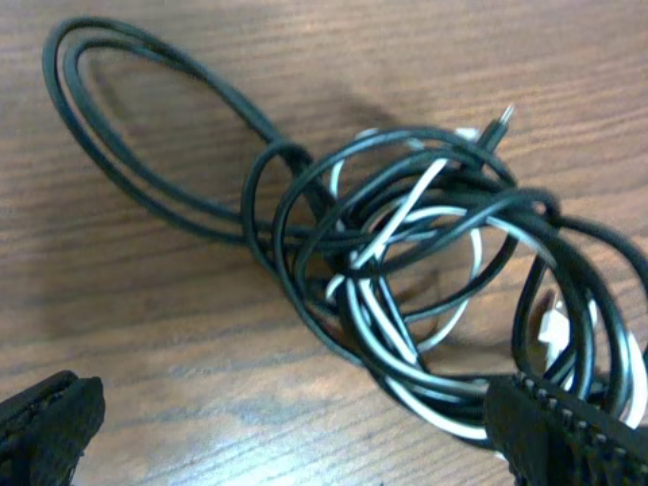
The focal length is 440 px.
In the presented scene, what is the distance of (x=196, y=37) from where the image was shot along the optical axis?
19.1 centimetres

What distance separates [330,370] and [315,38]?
0.153 meters

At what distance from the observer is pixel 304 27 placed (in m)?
0.208

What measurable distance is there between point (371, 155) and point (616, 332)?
0.116 m

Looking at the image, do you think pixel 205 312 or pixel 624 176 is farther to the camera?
pixel 624 176

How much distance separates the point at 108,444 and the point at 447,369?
0.137 metres

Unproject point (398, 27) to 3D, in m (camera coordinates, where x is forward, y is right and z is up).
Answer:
(0.225, 0.038, 0.109)

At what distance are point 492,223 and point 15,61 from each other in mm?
191

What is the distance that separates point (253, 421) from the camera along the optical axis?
0.542 ft

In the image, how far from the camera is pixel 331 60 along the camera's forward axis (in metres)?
0.209

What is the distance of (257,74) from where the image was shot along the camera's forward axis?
19.6 cm

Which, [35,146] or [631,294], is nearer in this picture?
[35,146]

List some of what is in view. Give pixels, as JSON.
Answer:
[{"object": "cables", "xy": [429, 270]}]

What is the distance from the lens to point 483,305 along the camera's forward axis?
20.5cm

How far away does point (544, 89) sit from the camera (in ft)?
0.800

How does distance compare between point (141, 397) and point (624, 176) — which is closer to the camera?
point (141, 397)

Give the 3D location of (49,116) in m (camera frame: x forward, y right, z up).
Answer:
(0.166, -0.109, 0.050)

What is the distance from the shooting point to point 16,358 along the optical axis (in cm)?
14.6
